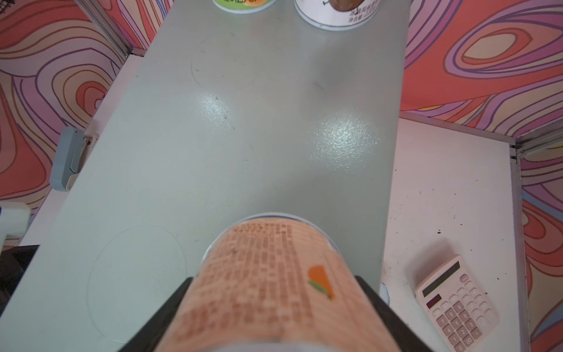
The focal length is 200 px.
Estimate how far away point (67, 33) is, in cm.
52.3
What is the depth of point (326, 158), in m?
0.136
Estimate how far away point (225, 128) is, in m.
0.147
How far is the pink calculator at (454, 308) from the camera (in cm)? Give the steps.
Physical size ≈ 12.2 cm
Edge pixels: (432, 323), (482, 290)
Size in the image = √((482 - 432)² + (323 - 290)²) = 60 px
Depth = focal length · physical size / size in the image = 200 · 12.2 / 60 = 40.7 cm
